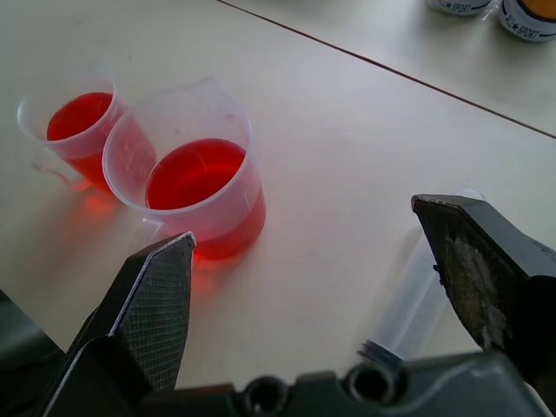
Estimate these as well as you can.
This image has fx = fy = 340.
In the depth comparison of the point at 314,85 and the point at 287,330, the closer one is the point at 287,330.
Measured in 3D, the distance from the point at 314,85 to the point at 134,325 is 30.0 cm.
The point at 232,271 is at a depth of 25.1 cm.
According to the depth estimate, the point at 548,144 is 28.7 cm from the camera.
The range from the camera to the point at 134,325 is 6.6 cm.
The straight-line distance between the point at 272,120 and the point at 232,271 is 14.0 cm.
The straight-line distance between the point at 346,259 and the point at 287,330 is 6.6 cm.
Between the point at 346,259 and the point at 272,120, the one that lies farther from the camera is the point at 272,120.
